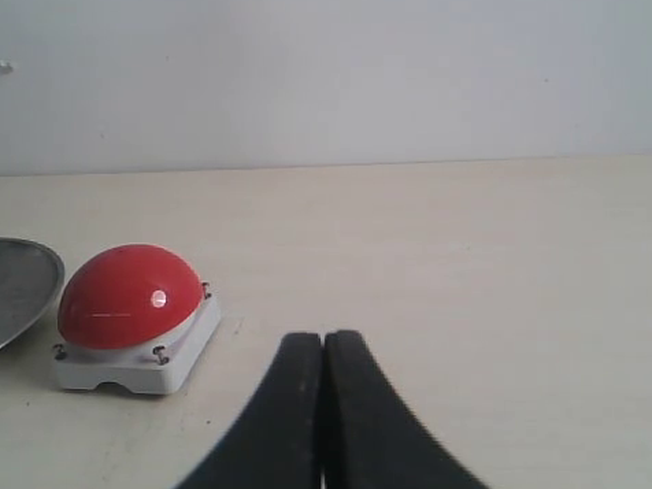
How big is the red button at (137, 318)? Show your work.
Real size ≈ 10.2 cm
Edges: (57, 313), (219, 324)
Size in pixels = sqrt((219 - 57)^2 + (324 - 313)^2) = 162 px
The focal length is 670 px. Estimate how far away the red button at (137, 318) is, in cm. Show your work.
Depth = focal length * real size / size in pixels = 670 * 10.2 / 162 = 42.2 cm
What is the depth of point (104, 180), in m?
0.745
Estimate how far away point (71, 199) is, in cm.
70.6
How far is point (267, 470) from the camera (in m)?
0.075
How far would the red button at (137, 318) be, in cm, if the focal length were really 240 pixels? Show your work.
Depth = focal length * real size / size in pixels = 240 * 10.2 / 162 = 15.1 cm
